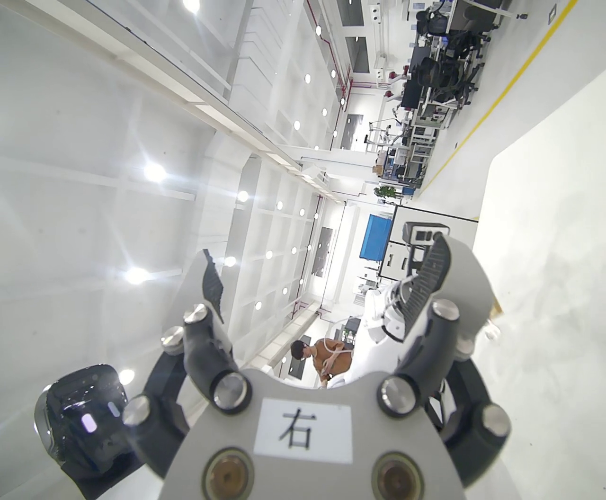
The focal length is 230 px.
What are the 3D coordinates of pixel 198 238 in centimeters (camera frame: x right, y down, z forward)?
(-187.8, 1.0, 380.5)

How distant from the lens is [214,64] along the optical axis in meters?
3.53

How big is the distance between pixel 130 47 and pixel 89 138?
3.580 ft

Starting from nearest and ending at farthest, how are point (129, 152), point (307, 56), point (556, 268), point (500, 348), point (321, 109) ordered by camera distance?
point (556, 268) → point (500, 348) → point (129, 152) → point (307, 56) → point (321, 109)

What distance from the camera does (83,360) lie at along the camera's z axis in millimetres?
2668

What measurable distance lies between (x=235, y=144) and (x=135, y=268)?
259.8 cm

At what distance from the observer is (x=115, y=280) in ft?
9.54

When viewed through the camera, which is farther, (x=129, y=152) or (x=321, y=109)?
(x=321, y=109)

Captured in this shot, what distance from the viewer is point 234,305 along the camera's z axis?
504.2 cm

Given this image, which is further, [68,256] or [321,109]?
[321,109]

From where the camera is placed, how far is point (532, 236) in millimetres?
389

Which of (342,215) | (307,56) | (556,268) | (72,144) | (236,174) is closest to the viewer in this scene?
(556,268)

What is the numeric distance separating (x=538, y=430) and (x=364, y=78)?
8.17 meters

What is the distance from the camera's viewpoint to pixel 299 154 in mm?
5738

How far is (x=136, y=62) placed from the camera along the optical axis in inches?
87.33

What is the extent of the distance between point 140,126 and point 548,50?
424.4 centimetres

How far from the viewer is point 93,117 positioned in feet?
7.64

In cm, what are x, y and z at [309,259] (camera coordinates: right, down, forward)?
(4.0, 69.4, 728.5)

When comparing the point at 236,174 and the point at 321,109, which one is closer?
the point at 236,174

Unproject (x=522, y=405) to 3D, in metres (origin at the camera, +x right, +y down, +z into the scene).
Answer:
(0.320, 0.255, 0.316)

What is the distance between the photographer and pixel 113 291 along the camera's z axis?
2904 mm

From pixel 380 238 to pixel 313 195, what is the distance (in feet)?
16.08

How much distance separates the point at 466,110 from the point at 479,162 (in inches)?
72.00
